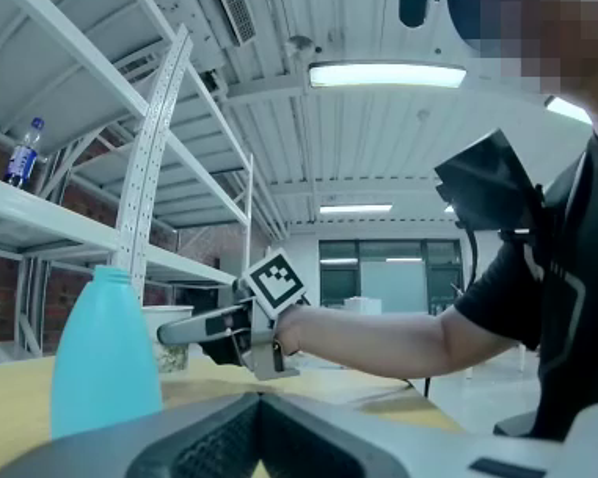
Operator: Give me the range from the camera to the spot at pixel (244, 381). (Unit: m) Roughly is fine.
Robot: roughly 0.31 meters
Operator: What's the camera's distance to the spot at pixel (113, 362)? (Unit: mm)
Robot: roughly 99 millimeters
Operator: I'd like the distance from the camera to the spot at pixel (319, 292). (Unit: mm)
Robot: roughly 4675 millimeters
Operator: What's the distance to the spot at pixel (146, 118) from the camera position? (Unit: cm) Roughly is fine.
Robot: roughly 60 centimeters
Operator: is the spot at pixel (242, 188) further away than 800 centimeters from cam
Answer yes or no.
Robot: no
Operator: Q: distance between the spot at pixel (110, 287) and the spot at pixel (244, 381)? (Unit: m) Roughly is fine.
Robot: roughly 0.27 meters
